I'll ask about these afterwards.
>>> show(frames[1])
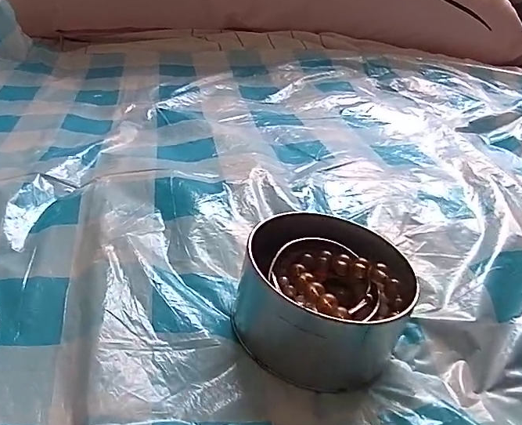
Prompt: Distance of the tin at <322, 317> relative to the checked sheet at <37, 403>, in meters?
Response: Around 0.141 m.

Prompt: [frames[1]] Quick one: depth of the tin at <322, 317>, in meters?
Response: Around 0.216 m.

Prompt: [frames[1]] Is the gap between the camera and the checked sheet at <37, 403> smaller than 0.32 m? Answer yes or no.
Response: Yes.

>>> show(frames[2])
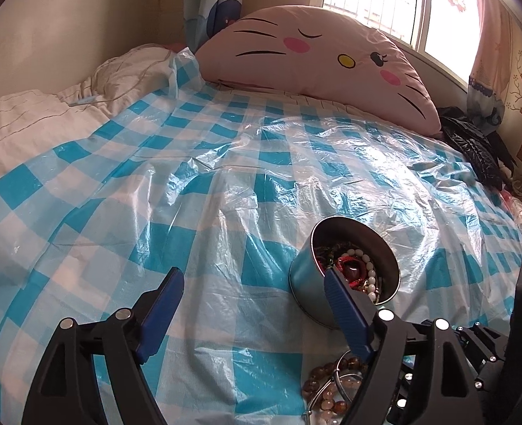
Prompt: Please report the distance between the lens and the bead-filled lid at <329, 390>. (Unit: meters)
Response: Around 0.112 m.

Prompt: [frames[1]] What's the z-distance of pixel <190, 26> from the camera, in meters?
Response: Around 0.874 m.

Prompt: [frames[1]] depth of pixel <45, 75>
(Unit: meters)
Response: Around 0.672 m.

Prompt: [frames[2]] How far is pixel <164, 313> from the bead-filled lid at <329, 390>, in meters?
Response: Around 0.127 m.

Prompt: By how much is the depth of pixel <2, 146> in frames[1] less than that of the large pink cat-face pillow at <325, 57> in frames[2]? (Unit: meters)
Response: 0.180 m.

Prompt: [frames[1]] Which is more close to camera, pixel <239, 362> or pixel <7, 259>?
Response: Pixel <239, 362>.

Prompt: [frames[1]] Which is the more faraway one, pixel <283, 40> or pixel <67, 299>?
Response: Pixel <283, 40>.

